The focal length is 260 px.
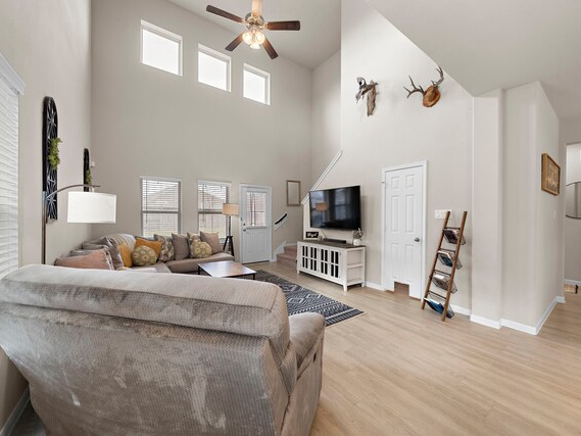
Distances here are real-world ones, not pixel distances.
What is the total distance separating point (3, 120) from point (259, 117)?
5.62m

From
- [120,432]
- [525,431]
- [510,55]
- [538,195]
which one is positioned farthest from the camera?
[538,195]

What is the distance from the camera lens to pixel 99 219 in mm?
1901

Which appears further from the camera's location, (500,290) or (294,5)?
(294,5)

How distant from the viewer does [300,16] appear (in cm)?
557

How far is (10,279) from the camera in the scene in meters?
1.05

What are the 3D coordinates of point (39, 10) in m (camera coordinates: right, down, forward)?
(-1.93, -1.60, 2.01)

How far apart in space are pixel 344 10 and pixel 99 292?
614 cm

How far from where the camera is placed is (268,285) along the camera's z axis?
85 cm

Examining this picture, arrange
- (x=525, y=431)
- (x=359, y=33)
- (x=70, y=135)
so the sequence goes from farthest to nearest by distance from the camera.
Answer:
1. (x=359, y=33)
2. (x=70, y=135)
3. (x=525, y=431)

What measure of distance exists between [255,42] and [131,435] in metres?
4.47

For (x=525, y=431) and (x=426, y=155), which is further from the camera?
(x=426, y=155)

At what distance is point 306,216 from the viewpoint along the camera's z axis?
18.0 ft

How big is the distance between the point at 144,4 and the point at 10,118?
5229 mm

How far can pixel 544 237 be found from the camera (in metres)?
2.83

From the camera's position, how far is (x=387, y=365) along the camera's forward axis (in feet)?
6.82

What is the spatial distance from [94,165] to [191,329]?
5192mm

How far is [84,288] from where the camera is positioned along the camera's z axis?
0.94 meters

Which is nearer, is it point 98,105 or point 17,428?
point 17,428

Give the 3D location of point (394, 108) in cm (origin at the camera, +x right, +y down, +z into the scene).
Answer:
(161, -168, 389)

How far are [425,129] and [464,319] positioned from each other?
8.12 ft

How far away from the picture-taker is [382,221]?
4052mm

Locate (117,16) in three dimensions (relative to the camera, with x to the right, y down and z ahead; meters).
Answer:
(-3.23, -3.78, 4.87)
